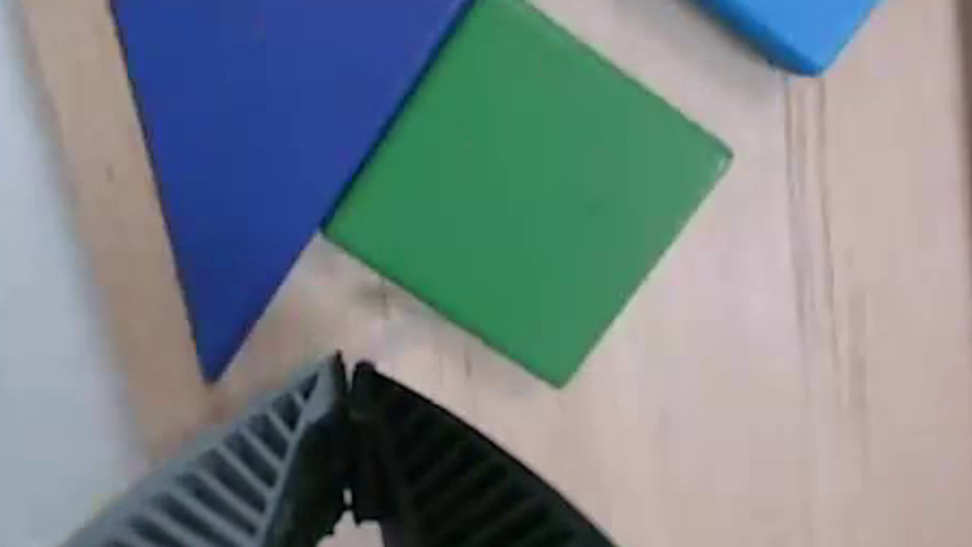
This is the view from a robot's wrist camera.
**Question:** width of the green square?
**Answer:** about 3.6 cm

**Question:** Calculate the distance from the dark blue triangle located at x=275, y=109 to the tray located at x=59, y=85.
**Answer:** about 2.5 cm

